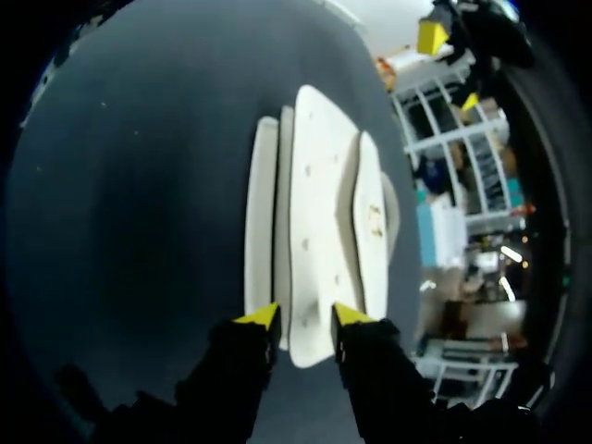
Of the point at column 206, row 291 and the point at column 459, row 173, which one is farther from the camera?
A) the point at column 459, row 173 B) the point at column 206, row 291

A) the point at column 459, row 173

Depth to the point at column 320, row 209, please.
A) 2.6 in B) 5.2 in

B) 5.2 in

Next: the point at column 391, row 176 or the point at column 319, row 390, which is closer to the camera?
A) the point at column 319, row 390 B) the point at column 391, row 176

A) the point at column 319, row 390

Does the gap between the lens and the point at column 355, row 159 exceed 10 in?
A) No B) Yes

A) No

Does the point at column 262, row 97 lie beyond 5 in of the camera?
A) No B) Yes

B) Yes

